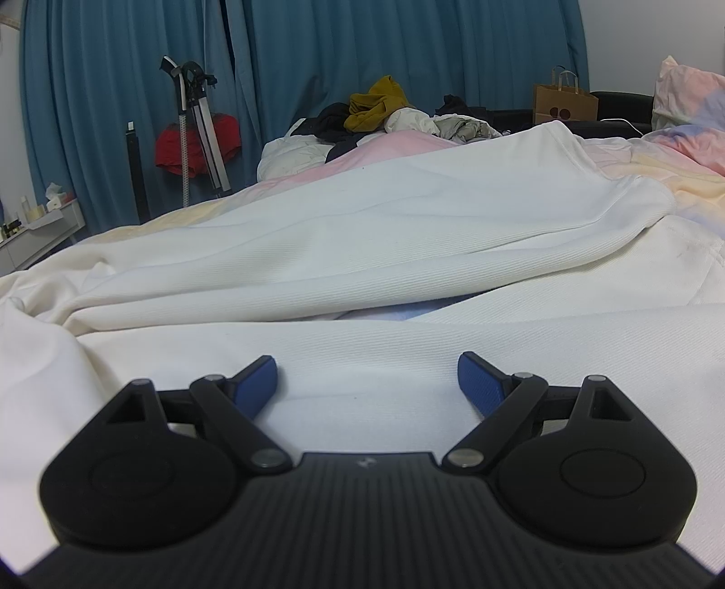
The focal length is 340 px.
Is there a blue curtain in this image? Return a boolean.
True

